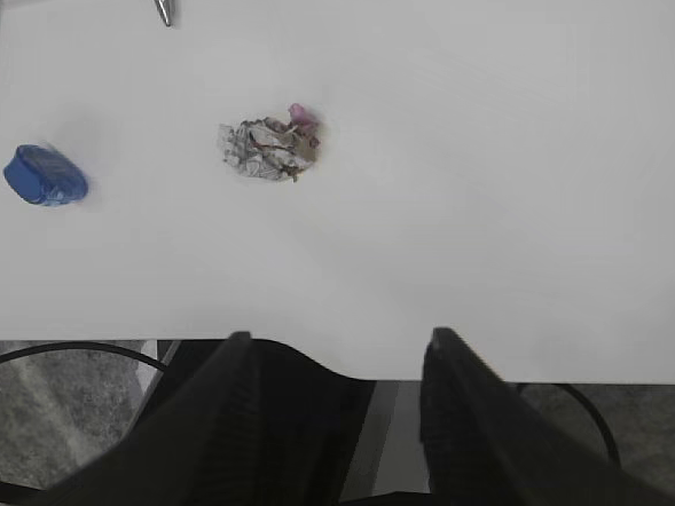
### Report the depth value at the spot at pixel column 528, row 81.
It's roughly 28.4 cm from the lens.

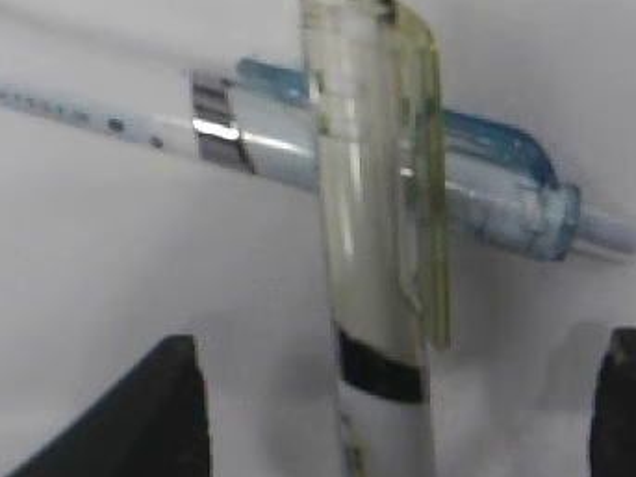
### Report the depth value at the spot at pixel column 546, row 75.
It's roughly 12.1 cm from the lens.

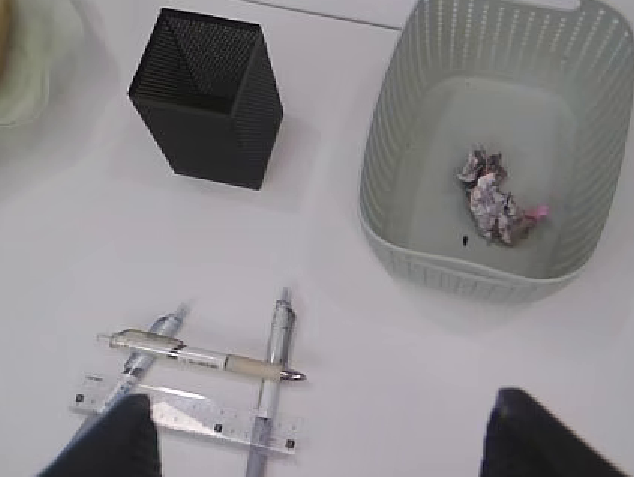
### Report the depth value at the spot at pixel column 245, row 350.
It's roughly 52.2 cm from the lens.

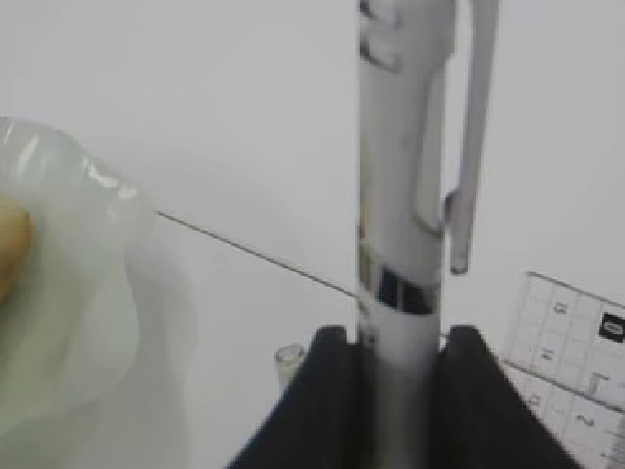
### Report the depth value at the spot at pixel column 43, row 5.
It's roughly 55.1 cm from the lens.

